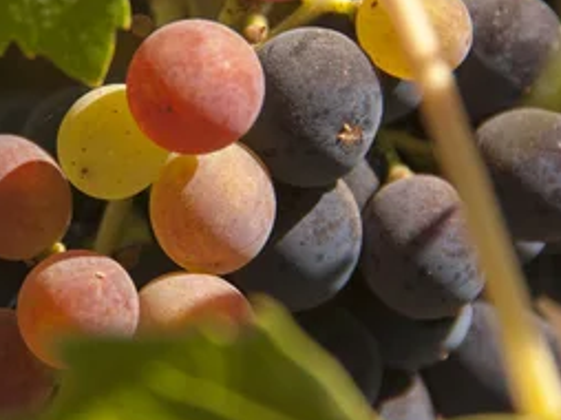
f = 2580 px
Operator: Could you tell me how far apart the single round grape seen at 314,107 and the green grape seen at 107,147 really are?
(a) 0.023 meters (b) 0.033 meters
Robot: a
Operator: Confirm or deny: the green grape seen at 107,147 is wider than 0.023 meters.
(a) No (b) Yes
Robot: a
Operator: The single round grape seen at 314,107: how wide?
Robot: 0.017 meters
